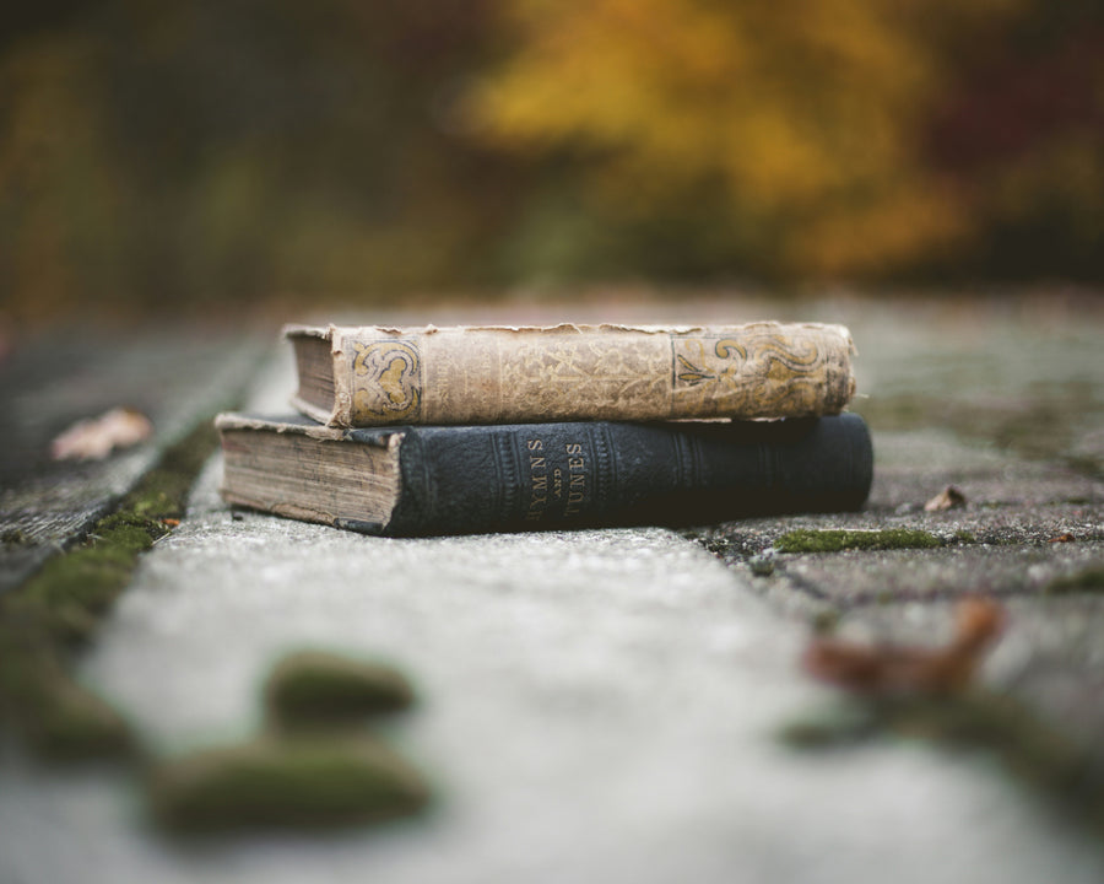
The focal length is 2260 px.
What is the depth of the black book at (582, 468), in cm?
81.6
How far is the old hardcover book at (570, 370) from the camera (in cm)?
81.8
